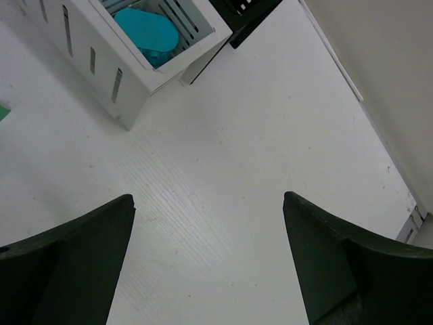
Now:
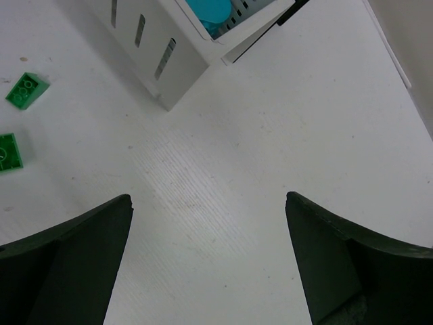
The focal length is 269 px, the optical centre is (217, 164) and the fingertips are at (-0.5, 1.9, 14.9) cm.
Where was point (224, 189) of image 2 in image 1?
[186, 203]
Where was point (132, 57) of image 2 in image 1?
[91, 83]
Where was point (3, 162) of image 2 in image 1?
out of view
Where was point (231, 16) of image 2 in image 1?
[181, 45]
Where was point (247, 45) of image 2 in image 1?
[200, 68]
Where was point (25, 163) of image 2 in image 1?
out of view
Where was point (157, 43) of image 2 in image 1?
[109, 72]
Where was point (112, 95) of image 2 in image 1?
[73, 118]
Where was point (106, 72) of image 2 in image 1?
[67, 97]
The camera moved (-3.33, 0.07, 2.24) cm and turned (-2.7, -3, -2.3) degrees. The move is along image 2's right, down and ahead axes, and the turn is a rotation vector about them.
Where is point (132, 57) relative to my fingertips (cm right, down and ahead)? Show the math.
In image 1: (91, 83)
Lens distortion: small, but the parallax is too slight for a reliable depth
Depth ≈ 27.4 cm
Right of the camera ≈ -8.8 cm
Down from the camera ≈ -11.0 cm
Offset = (right, down, depth) - fingertips = (-8.8, -11.0, 27.4) - (-0.5, 1.9, 14.9) = (-8.3, -12.9, 12.5) cm
Between the fingers? no
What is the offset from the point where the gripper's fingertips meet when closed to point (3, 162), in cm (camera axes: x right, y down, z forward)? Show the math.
In image 1: out of view, so can't triangulate
Depth ≈ 22.9 cm
Right of the camera ≈ -18.6 cm
Down from the camera ≈ -0.2 cm
Offset = (right, down, depth) - fingertips = (-18.6, -0.2, 22.9) - (-0.5, 1.9, 14.9) = (-18.1, -2.1, 8.0) cm
Between the fingers? no
